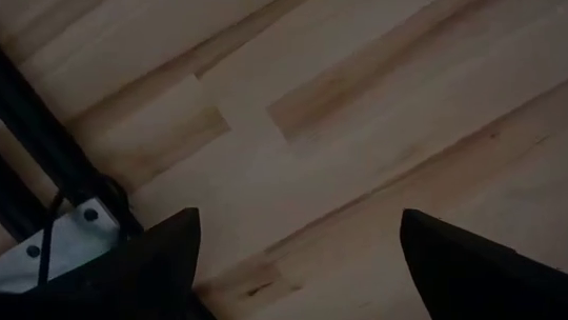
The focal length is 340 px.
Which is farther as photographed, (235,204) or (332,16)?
(235,204)

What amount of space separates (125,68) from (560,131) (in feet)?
1.022

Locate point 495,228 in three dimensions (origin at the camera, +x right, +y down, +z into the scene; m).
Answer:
(0.165, 0.054, 0.268)

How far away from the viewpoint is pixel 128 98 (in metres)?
0.239

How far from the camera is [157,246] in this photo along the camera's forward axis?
7.6 centimetres

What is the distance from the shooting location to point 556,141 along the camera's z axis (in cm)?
25.1

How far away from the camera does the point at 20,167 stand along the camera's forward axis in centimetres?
24.7

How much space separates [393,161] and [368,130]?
0.102 ft

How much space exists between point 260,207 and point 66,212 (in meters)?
0.143

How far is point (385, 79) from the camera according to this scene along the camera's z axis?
0.239m

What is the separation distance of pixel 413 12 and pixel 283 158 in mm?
131

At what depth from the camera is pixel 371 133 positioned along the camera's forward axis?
0.248 metres

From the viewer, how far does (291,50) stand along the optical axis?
0.764ft

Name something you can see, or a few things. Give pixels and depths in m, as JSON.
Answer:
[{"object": "white plate", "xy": [59, 239], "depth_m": 0.239}]

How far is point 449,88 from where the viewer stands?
24.1 cm

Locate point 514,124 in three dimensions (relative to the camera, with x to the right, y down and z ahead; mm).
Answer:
(165, -25, 248)

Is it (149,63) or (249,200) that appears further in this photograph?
(249,200)
